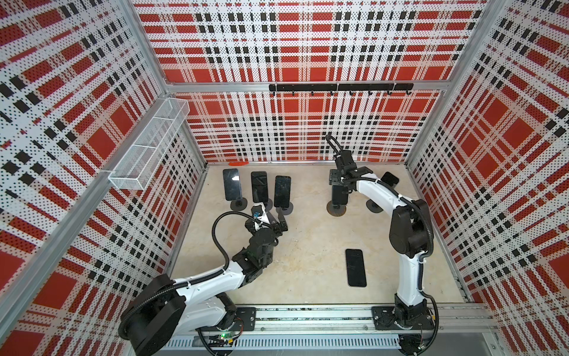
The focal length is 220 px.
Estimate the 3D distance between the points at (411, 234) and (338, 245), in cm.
42.0
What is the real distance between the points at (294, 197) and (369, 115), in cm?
54.0
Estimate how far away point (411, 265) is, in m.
0.576
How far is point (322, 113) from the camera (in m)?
1.038
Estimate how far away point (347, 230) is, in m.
0.967
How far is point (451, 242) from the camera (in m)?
0.945
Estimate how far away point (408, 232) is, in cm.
54.0
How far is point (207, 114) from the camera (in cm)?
103.5
